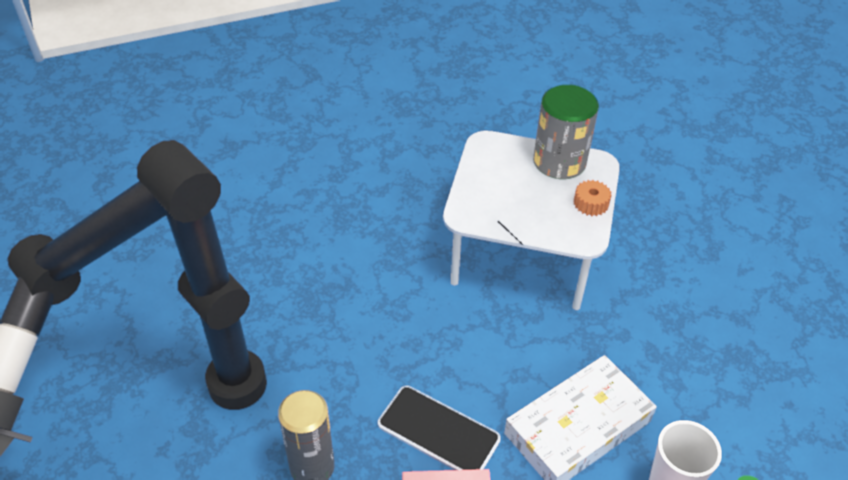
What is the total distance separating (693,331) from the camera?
1.191m

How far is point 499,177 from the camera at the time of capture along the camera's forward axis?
3.930ft

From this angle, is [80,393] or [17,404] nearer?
[17,404]

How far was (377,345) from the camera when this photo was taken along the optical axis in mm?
1168

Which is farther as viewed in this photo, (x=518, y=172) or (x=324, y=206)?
(x=324, y=206)

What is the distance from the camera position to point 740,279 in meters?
1.253

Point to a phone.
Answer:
[438, 430]

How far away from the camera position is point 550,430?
1.047 meters

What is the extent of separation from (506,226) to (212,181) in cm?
43.4

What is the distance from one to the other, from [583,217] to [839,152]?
558mm

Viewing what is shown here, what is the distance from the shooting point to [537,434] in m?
1.043

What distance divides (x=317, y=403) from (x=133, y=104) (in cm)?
76.7

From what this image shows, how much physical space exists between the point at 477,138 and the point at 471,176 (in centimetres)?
7.8

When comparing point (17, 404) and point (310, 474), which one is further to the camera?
point (310, 474)

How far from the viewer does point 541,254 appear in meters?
1.279

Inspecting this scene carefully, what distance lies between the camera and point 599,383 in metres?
1.091

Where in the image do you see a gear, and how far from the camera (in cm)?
[592,198], 114.2 cm

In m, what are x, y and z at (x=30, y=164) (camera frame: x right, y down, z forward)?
(-0.619, -0.119, 1.387)

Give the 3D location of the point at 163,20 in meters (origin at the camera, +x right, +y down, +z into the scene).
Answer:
(-0.479, -0.404, 1.622)
